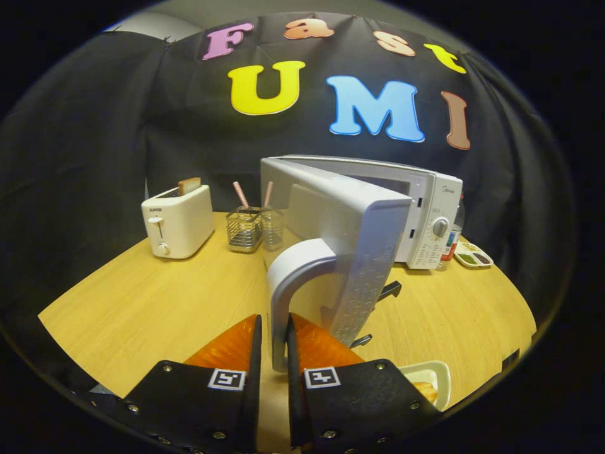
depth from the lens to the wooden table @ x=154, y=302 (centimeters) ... 29.0
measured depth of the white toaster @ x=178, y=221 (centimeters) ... 40.6
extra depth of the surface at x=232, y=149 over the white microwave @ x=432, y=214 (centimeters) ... 38.1
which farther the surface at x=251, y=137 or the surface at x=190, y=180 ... surface at x=251, y=137
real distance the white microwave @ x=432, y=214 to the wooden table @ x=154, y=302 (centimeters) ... 57.2
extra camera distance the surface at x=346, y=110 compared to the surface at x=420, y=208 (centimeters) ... 25.6
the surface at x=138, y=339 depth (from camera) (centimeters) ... 19.9
